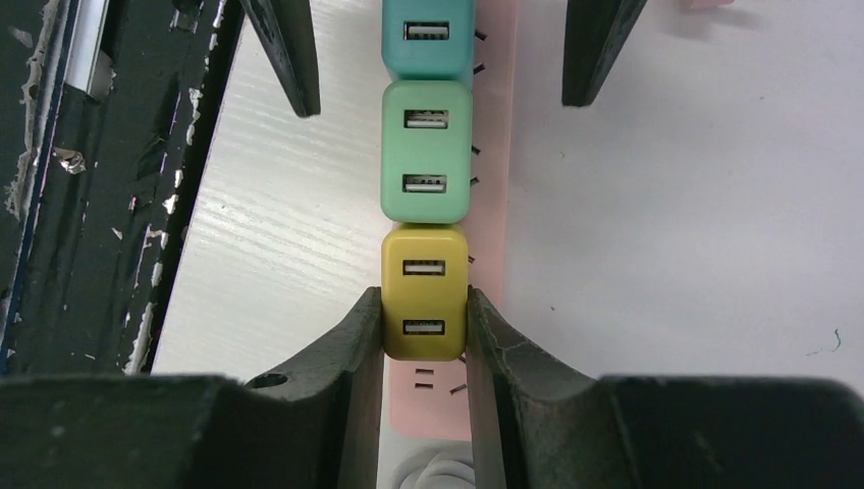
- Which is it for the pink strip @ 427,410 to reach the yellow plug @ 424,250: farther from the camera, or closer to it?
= closer
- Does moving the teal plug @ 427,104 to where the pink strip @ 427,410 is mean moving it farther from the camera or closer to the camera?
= farther
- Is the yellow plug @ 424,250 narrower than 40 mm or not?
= Yes.
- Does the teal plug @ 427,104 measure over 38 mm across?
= No.
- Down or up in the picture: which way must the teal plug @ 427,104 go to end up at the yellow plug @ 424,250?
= down
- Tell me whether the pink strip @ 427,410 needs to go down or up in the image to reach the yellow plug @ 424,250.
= up
